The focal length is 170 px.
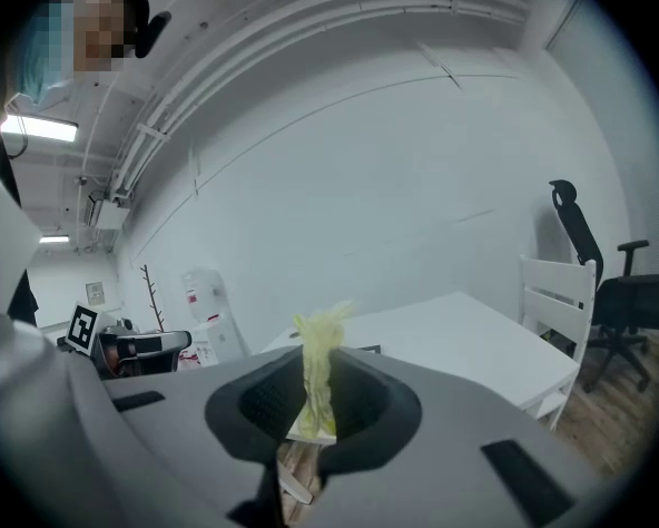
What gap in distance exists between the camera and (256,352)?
131.2 cm

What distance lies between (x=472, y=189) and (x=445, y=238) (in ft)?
1.140

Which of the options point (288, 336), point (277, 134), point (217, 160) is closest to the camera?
point (288, 336)

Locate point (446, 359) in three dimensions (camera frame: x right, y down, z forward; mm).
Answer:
(281, 227, 326)

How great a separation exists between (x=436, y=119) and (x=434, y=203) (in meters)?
0.576

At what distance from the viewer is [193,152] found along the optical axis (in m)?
1.288

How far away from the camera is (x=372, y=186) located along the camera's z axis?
93.5 cm

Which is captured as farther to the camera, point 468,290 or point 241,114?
point 241,114

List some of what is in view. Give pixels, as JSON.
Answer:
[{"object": "cloth", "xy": [318, 364]}]

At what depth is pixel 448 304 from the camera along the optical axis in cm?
58.9

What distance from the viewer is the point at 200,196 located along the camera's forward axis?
1.315 metres

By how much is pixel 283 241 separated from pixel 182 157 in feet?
5.898

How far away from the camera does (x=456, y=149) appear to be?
2.494 feet

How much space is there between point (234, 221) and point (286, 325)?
93.0 cm

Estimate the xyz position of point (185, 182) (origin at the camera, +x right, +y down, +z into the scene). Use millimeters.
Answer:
(-1571, -894, 1366)

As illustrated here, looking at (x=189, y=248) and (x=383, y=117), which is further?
(x=189, y=248)

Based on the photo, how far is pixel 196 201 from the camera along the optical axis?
4.385 ft

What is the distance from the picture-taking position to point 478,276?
2.670 ft
